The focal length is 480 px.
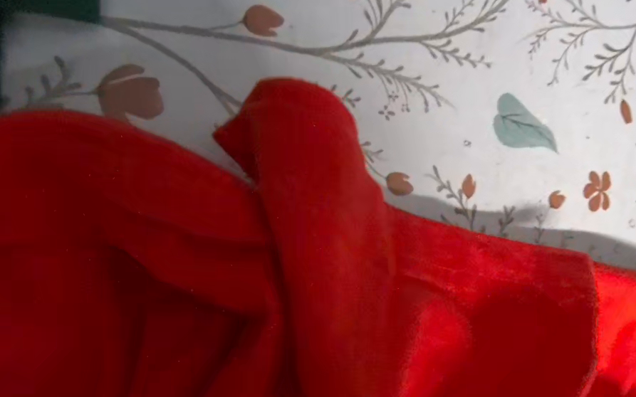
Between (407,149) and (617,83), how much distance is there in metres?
0.107

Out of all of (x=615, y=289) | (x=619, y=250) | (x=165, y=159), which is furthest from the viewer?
(x=619, y=250)

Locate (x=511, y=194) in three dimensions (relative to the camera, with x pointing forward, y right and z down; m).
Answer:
(0.171, 0.073, -0.001)

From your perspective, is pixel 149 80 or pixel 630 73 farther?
pixel 630 73

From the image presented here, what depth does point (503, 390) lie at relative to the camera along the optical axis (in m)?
0.129

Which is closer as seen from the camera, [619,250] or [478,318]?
[478,318]

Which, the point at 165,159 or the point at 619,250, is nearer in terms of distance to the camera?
the point at 165,159

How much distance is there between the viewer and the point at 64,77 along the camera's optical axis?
134mm

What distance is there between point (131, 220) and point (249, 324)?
34 mm

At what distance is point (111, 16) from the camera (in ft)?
0.451

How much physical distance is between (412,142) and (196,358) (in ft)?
0.297

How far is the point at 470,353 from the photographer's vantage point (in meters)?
0.138

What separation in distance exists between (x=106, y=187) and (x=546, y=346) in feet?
0.406

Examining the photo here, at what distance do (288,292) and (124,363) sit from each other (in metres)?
0.049

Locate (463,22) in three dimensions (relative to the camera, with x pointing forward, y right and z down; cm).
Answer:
(16.9, 5.3, -5.9)

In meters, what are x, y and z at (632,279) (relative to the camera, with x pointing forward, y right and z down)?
(0.165, 0.121, 0.029)

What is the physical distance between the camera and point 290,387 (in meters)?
0.116

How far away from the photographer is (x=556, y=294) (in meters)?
0.144

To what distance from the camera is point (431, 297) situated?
134mm

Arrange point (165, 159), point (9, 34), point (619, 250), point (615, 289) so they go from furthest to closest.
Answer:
point (619, 250) > point (615, 289) > point (9, 34) > point (165, 159)

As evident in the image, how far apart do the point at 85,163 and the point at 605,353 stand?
7.37 inches

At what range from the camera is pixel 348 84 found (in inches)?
6.11

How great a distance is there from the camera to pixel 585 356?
128mm
